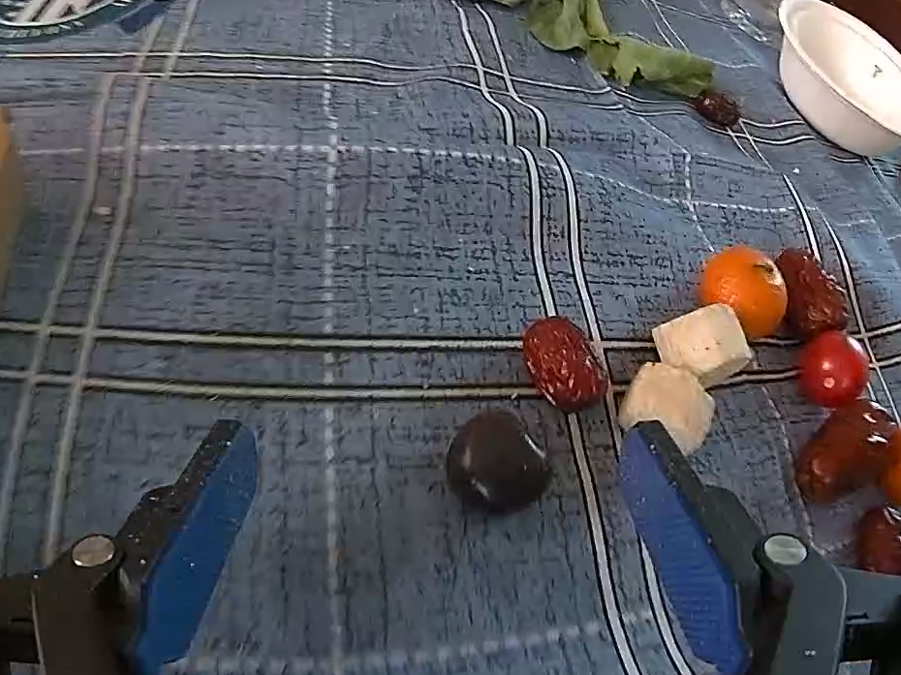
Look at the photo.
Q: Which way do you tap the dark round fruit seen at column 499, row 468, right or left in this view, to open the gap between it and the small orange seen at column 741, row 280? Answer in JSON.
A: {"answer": "left"}
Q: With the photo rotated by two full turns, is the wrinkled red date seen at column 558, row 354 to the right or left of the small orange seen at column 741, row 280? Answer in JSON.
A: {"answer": "left"}
